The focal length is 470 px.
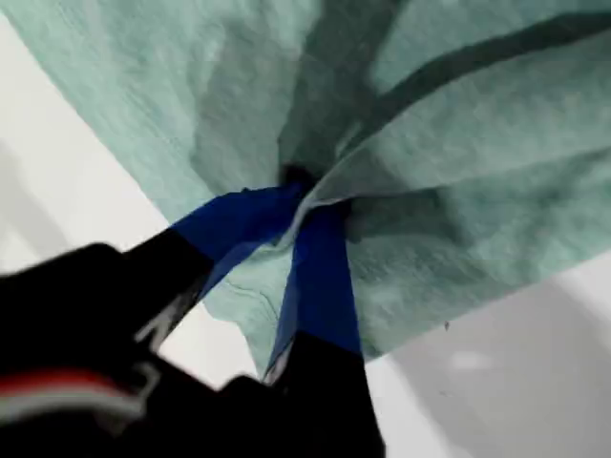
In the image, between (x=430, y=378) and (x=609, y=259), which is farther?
(x=430, y=378)

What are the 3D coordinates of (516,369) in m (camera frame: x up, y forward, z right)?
(-0.043, 0.145, 0.065)

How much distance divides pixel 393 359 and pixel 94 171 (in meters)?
0.14

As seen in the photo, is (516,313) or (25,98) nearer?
(516,313)

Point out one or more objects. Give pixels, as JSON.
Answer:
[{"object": "tshirt", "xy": [476, 125]}]

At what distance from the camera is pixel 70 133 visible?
186 millimetres

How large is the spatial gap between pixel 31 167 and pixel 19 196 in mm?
24

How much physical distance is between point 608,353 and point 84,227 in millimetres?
202

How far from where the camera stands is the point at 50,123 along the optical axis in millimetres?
188

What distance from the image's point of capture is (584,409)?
0.459ft

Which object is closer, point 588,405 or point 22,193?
point 588,405

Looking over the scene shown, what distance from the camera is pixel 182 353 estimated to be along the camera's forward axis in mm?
233

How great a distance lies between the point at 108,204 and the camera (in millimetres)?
197

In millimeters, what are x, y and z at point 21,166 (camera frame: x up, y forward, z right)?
(28, 208, -124)

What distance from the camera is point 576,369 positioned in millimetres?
134

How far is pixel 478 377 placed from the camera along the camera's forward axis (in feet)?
0.50

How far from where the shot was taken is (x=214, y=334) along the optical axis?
0.21 meters
